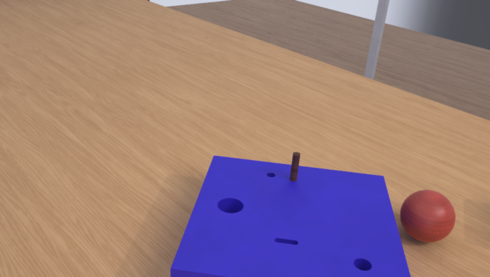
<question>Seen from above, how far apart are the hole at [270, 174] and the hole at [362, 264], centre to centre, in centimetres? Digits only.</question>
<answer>16</answer>
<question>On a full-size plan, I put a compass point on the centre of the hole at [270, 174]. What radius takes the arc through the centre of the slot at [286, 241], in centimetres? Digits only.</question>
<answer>12</answer>
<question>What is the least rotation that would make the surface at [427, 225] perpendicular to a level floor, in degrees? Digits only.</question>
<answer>13</answer>
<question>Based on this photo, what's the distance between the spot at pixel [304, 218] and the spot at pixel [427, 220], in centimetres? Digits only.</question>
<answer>13</answer>
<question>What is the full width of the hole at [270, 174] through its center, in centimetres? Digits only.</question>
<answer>1</answer>
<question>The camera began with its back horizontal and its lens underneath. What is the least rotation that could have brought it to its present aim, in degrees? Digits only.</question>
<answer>63</answer>
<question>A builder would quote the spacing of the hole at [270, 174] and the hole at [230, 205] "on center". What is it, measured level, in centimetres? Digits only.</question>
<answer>8</answer>
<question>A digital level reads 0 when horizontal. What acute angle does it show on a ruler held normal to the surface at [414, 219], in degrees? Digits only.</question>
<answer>14</answer>
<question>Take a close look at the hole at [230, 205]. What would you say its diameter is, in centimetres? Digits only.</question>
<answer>3</answer>
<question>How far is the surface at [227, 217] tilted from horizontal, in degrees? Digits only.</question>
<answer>0</answer>
